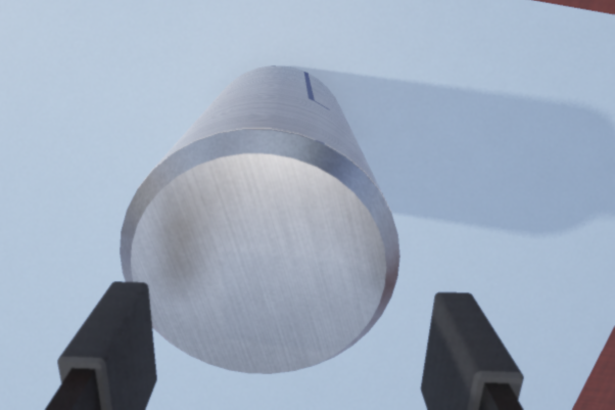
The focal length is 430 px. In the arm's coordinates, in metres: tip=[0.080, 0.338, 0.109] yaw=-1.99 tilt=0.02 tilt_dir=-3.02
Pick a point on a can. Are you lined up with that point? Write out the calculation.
Can: pixel (264, 230)
Spot straight below the gripper: (290, 289)
Gap right in the picture ≈ -0.007 m
Gap up in the picture ≈ 0.016 m
Picture right, in the arm's axes = (cos(yaw), sin(yaw)) = (cos(-1.99), sin(-1.99)) = (-0.407, -0.913)
Picture up, in the arm's axes = (-sin(yaw), cos(yaw)) = (0.913, -0.407)
Move = gap right · picture right + gap up · picture up = -0.007 · (-0.407, -0.913) + 0.016 · (0.913, -0.407) = (0.017, 0.000) m
Target = tip + move = (0.080, 0.338) + (0.017, 0.000) = (0.097, 0.338) m
Length of the move = √(0.017² + 0.000²) = 0.017 m
Lined up (within 0.02 m)? 0.017 < 0.02, so yes
